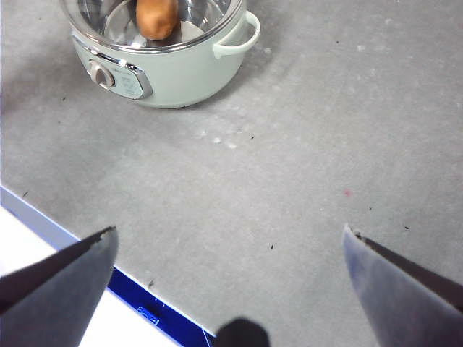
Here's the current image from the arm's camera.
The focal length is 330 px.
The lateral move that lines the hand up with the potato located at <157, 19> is one hundred seven millimetres to the left.
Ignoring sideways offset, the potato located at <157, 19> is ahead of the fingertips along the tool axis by three hundred seventy-two millimetres.
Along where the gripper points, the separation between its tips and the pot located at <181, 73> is three hundred twenty-four millimetres.
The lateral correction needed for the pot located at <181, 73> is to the left.
